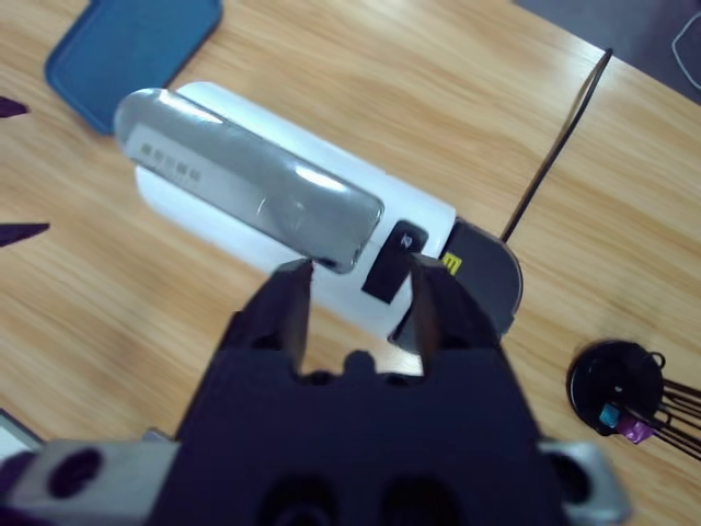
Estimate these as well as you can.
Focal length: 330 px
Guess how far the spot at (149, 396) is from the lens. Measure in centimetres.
About 42.0 cm from the camera.
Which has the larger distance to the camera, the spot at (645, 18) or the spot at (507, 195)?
Farther: the spot at (645, 18)
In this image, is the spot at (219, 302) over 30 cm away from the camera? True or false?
true
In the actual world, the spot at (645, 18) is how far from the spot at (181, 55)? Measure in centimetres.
About 155.8 cm apart.
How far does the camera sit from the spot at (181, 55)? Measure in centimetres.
Estimated at 41.8 cm.
